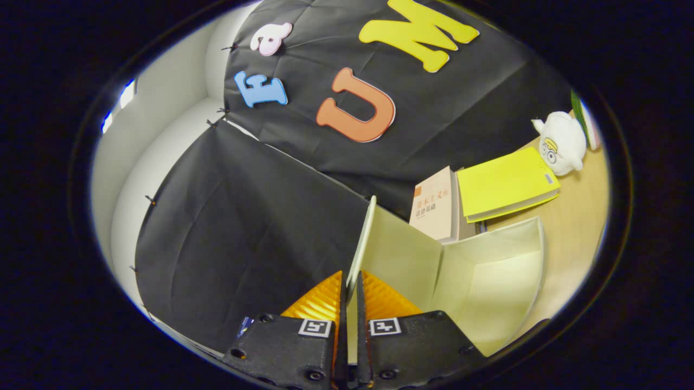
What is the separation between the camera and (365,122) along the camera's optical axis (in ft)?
2.002

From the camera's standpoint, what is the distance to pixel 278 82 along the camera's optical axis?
0.535m

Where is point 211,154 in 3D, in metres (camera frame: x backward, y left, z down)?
(-0.730, 0.818, -0.301)

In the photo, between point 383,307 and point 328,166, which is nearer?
point 383,307

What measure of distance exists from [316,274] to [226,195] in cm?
66.1

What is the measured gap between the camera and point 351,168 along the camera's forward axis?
2.695 ft

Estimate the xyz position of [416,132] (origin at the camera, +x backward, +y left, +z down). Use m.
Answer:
(-0.567, -0.237, -0.281)

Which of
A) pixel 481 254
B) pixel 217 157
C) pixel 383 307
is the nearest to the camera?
pixel 383 307

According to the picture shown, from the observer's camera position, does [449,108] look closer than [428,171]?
Yes

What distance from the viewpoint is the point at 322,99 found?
575mm

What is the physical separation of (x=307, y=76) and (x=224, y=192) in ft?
2.474

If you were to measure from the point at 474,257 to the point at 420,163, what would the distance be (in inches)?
19.30

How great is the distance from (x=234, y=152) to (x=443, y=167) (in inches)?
41.52

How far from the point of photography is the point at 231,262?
2.187 feet

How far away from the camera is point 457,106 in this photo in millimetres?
414

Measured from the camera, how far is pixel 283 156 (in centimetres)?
84.7

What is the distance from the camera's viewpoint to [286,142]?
0.821m
